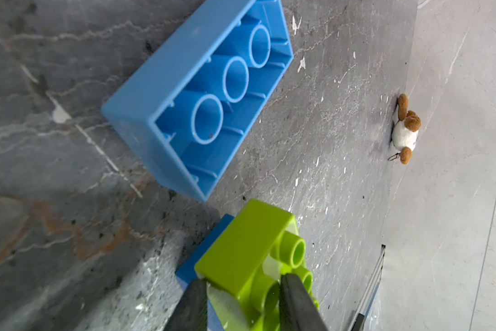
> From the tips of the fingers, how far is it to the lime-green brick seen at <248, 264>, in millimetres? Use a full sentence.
The Euclidean distance from the gripper fingertips to the lime-green brick seen at <248, 264> is 9 mm.
